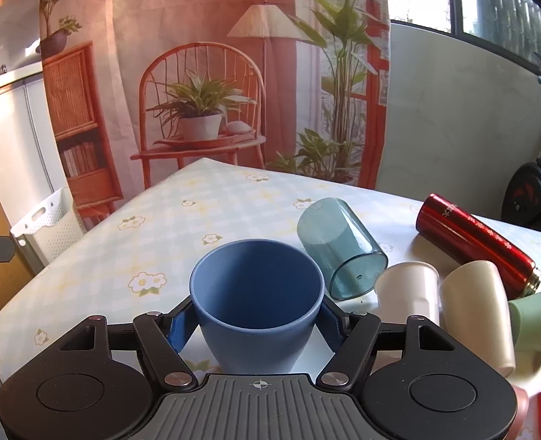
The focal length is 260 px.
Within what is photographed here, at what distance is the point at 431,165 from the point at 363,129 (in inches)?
20.42

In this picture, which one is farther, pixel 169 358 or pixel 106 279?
pixel 106 279

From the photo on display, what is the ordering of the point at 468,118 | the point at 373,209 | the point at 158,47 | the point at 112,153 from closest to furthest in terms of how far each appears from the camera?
1. the point at 373,209
2. the point at 158,47
3. the point at 112,153
4. the point at 468,118

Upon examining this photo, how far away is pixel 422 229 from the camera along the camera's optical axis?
318 mm

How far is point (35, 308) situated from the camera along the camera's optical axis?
212mm

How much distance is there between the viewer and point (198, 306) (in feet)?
0.321

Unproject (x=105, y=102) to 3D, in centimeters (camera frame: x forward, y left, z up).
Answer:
(64.7, 50.2, 37.4)

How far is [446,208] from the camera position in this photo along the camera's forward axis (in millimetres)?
288

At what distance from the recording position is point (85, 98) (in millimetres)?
612

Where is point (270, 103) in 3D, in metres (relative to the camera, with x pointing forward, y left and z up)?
(0.814, -0.002, 0.384)

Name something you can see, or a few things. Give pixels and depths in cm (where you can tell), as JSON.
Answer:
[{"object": "green cup", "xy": [532, 319]}, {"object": "clear teal tumbler", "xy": [337, 248]}, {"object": "red flask", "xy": [478, 242], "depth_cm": 24.7}, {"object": "white cup", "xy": [410, 290], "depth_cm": 18.4}, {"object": "blue cup", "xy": [257, 306], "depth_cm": 15.2}, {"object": "cream cup", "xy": [478, 310], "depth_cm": 15.8}]

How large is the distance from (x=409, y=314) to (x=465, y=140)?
1295 mm

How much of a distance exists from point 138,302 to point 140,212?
195 mm

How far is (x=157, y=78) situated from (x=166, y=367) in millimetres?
832

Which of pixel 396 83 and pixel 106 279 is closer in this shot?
pixel 106 279

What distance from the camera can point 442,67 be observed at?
2.922ft

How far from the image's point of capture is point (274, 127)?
0.861 metres

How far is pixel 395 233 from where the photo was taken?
0.340 meters
